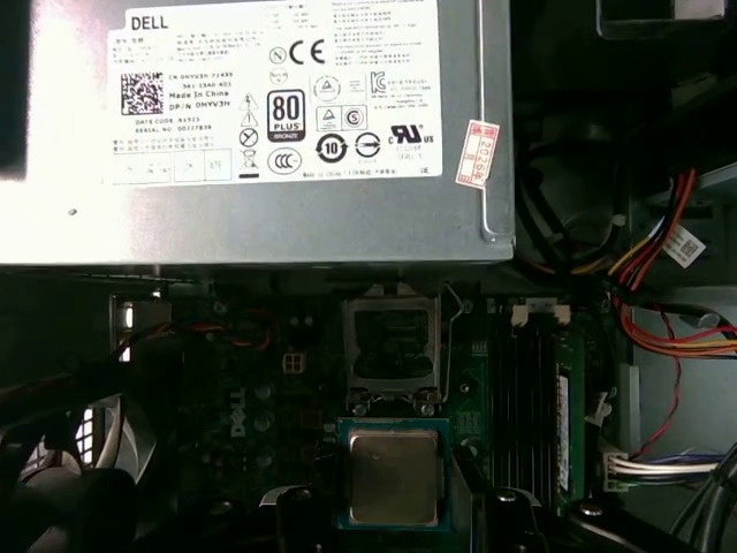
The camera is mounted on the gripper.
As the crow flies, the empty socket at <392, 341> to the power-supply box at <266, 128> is 5.8 inches.
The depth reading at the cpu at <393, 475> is 5.9 inches.
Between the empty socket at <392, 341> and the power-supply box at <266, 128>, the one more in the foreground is the power-supply box.
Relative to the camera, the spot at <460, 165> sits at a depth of 4.0 inches.
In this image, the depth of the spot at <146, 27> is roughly 4.2 inches.
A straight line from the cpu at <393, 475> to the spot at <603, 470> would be 5.0 inches long.
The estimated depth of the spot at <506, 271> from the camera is 9.6 inches.
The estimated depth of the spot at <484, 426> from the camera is 9.5 inches.
